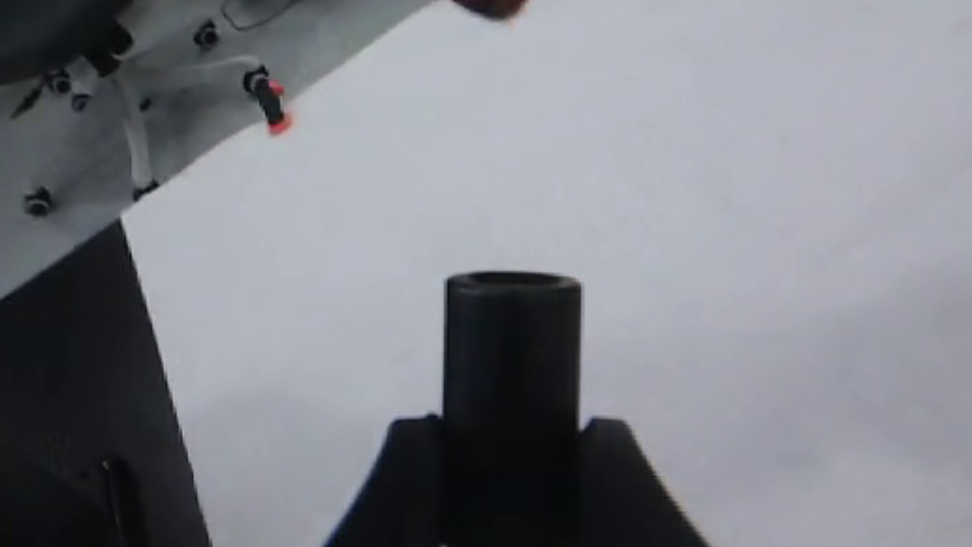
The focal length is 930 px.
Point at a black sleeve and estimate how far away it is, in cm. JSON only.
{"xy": [512, 403], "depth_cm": 10.8}
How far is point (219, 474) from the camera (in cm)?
49.3
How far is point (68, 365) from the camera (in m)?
0.610
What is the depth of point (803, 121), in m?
0.489
